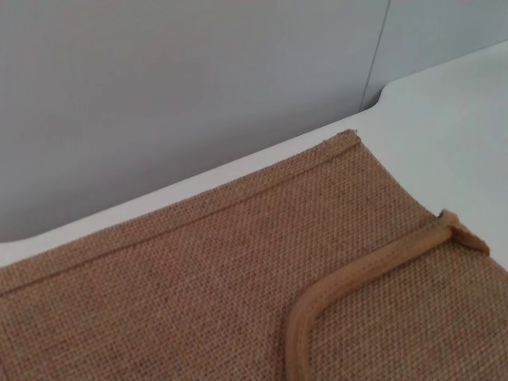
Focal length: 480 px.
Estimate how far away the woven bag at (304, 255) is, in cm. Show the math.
Real size: about 24.2 cm
Endpoints: (36, 255), (487, 255)
Size in the image = 487 - 36 = 451 px
Distance from the camera = focal length * real size / size in the image = 480 * 24.2 / 451 = 25.8 cm
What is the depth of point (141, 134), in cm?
32.3
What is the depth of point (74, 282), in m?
0.233
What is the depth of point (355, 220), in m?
0.282
